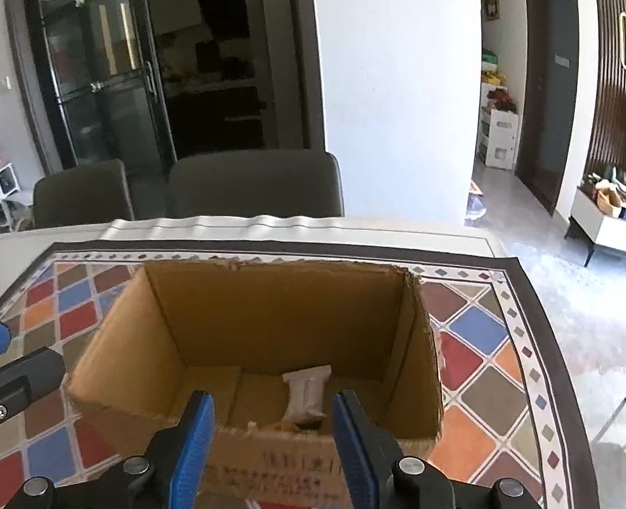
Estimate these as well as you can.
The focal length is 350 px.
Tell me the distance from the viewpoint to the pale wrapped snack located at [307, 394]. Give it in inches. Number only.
12.1

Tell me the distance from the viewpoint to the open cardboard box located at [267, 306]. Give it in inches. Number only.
11.7

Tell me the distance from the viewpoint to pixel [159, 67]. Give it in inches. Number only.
51.4

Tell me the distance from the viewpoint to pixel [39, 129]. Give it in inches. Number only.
54.5

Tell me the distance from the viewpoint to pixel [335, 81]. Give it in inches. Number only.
46.3

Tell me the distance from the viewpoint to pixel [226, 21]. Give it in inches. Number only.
66.1

